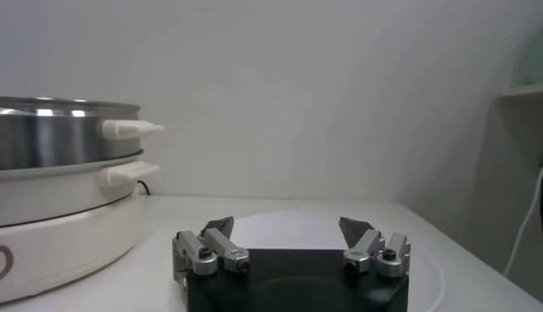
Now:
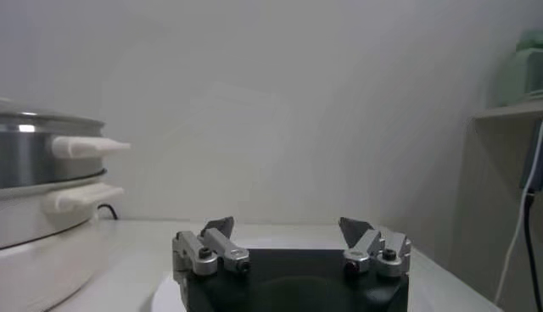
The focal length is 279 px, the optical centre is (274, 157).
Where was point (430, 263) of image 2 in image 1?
[443, 237]
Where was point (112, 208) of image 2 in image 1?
[145, 184]
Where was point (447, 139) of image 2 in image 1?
[467, 118]
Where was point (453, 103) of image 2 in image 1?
[475, 81]
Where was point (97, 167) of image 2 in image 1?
[137, 147]
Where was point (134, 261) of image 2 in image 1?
[169, 231]
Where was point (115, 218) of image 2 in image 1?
[148, 193]
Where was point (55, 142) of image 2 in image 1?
[104, 125]
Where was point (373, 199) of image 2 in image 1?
[390, 177]
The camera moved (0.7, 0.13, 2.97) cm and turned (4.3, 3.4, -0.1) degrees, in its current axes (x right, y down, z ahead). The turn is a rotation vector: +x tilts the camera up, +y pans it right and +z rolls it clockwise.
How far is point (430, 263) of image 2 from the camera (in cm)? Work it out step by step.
In image 1: (443, 237)
Lens distortion: small
Without the rotation = (443, 237) rotated by (-4.3, -3.4, 0.1) degrees = (425, 257)
Disparity in y = 257 - 263 = -6 px, too small to triangulate
Estimated depth: about 47.4 cm
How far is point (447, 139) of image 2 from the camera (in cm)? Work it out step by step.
In image 1: (467, 118)
Lens distortion: small
Without the rotation = (467, 118) rotated by (-4.3, -3.4, 0.1) degrees = (442, 141)
Disparity in x = 442 - 447 = -5 px, too small to triangulate
Estimated depth: about 68.9 cm
